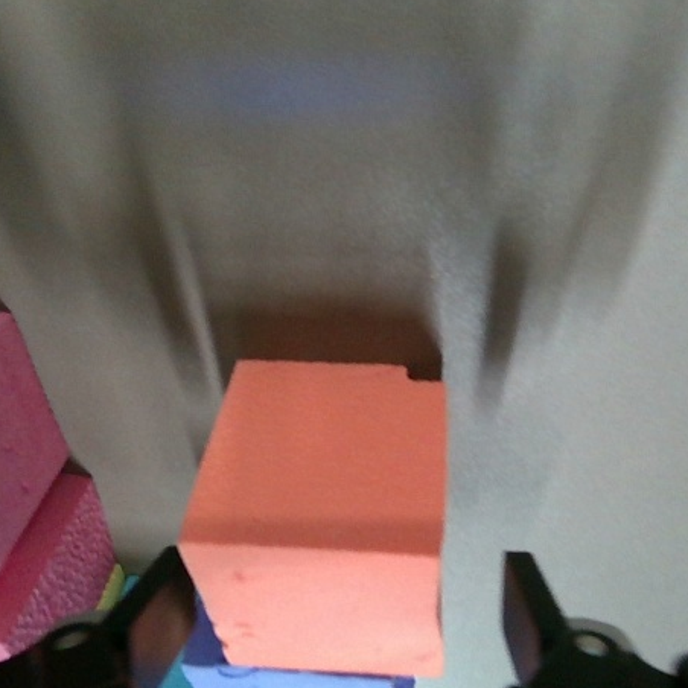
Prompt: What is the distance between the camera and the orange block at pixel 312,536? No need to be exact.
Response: Looks like 0.12m.

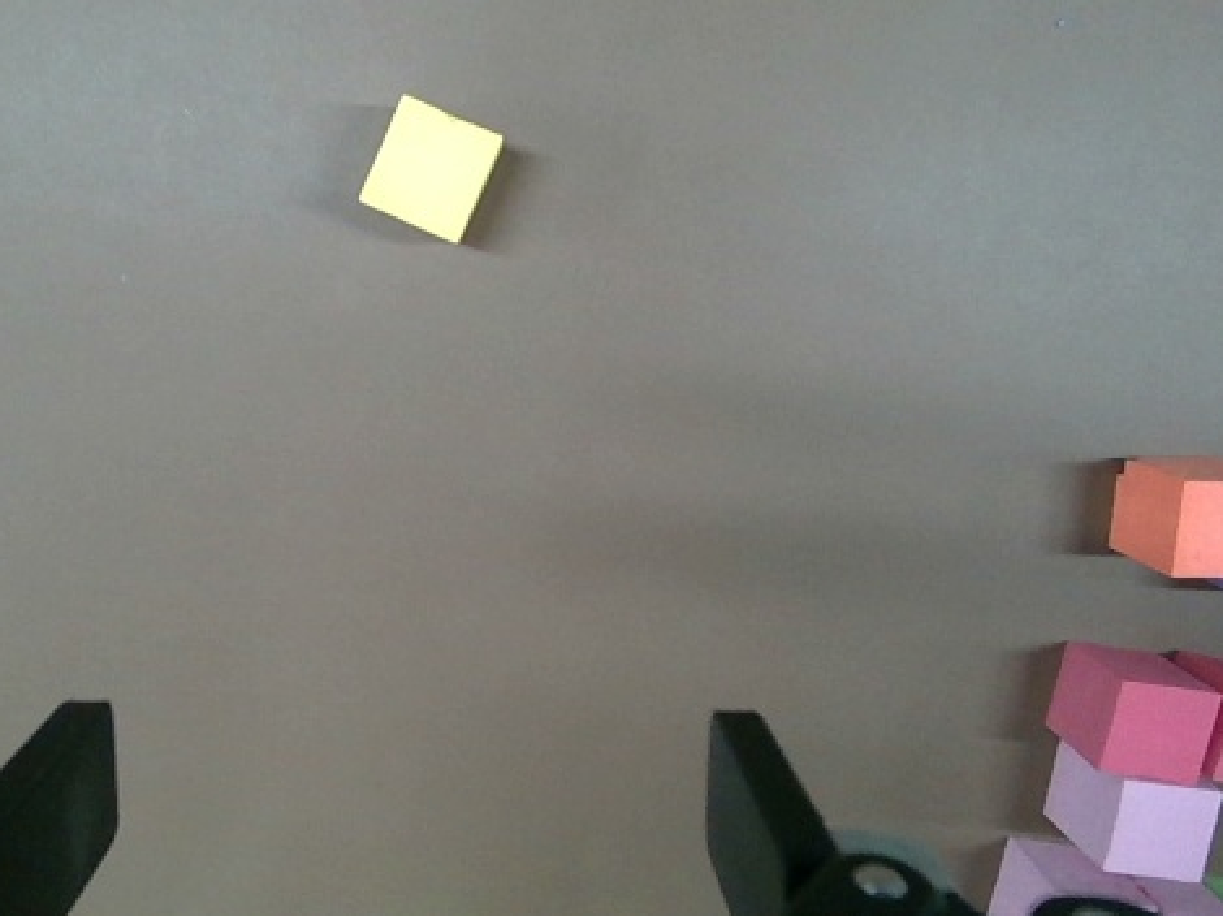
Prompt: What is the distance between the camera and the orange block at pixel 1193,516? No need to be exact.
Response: Looks like 0.57m.

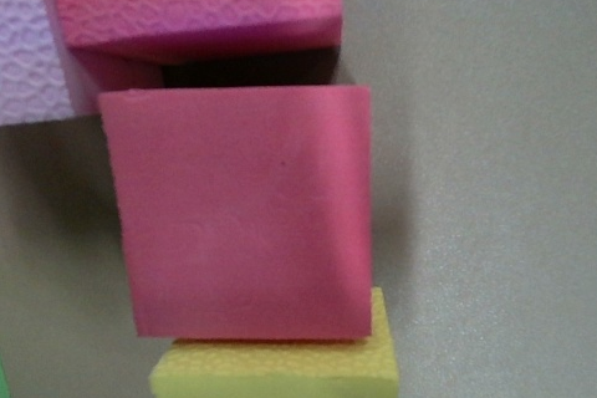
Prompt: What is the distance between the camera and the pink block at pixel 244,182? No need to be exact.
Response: Looks like 0.11m.

